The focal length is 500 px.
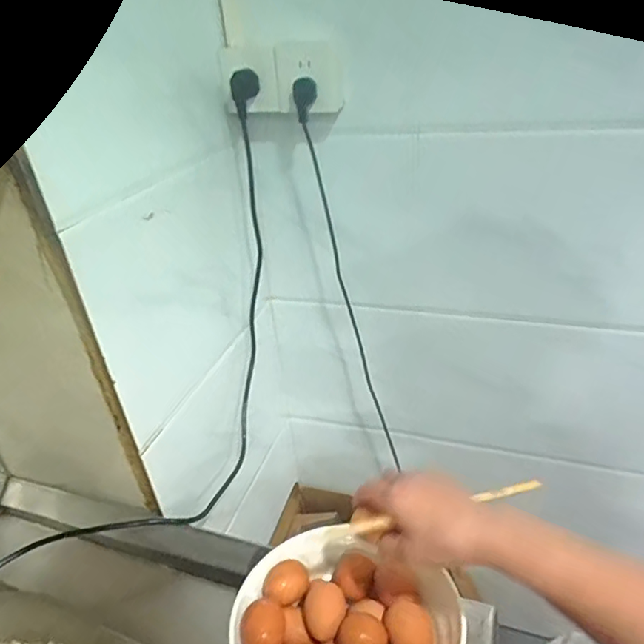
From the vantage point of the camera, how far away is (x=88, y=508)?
2.361 ft

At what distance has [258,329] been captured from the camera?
100.2cm

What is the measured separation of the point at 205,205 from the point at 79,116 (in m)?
0.210

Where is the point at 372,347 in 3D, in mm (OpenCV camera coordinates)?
(90, 46, 900)

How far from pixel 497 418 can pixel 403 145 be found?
0.502 meters

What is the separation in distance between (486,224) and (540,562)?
22.67 inches

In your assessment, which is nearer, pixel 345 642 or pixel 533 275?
pixel 345 642

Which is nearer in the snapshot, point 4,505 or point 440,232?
point 4,505

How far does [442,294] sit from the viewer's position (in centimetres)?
101.1

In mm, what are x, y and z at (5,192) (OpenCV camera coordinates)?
(-302, -124, 481)

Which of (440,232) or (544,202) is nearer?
(544,202)

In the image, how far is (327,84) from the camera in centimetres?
69.8

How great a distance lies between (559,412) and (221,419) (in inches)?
22.55

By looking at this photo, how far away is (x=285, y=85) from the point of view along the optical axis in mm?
702

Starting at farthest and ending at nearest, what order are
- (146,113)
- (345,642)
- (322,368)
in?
1. (322,368)
2. (146,113)
3. (345,642)

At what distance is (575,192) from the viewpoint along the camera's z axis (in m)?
0.679

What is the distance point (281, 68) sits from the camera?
0.699 m

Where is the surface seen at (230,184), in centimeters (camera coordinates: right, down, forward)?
(-14.0, -21.1, 77.4)

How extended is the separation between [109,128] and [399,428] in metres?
0.711

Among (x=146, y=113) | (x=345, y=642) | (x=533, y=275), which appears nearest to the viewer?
(x=345, y=642)

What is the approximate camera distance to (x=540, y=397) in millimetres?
850

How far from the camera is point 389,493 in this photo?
0.440m

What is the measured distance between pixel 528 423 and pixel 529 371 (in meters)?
0.124
